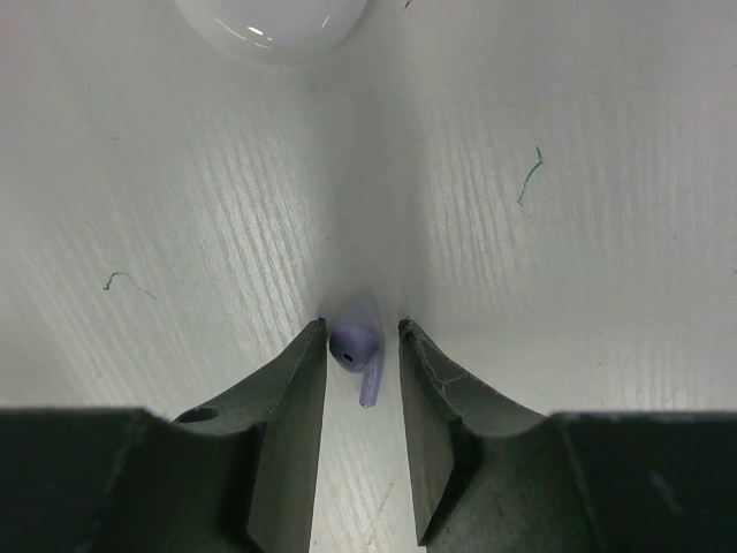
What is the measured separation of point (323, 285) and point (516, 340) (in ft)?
0.220

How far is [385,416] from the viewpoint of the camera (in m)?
0.164

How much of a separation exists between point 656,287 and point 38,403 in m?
0.221

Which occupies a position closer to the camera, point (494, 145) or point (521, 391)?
point (494, 145)

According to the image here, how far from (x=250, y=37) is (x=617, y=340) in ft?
0.479

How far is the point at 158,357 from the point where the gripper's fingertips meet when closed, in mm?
73

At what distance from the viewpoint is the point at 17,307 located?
0.151 meters

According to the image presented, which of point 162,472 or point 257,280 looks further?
point 257,280

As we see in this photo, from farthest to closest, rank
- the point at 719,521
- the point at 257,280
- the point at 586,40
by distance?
the point at 257,280 > the point at 586,40 > the point at 719,521

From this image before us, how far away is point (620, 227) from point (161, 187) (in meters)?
0.138

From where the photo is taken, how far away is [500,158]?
128mm

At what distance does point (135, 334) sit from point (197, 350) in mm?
22

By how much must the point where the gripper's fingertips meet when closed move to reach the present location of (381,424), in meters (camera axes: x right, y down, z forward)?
(0.007, 0.037, 0.016)

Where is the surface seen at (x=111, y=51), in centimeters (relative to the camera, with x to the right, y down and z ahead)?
(-6.9, -6.1, 12.0)

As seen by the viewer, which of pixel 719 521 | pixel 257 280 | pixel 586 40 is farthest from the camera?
pixel 257 280

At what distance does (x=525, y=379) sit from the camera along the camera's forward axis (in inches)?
6.16

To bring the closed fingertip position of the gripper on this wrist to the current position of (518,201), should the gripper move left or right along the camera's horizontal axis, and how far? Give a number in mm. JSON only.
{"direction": "right", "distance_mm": 46}

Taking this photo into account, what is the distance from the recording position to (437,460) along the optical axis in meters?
0.073

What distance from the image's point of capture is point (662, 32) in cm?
11.5

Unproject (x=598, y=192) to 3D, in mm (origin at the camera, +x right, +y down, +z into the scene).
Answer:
(67, -25, 131)

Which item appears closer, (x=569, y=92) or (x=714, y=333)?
(x=569, y=92)

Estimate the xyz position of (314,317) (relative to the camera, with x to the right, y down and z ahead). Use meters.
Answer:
(-0.018, 0.013, 0.149)

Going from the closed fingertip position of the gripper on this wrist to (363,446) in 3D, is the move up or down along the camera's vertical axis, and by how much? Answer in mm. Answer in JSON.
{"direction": "down", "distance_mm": 47}

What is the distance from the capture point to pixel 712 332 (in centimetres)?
14.8

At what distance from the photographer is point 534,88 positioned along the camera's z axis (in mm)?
121

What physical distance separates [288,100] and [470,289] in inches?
3.09

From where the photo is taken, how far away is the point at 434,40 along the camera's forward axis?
11.7 cm
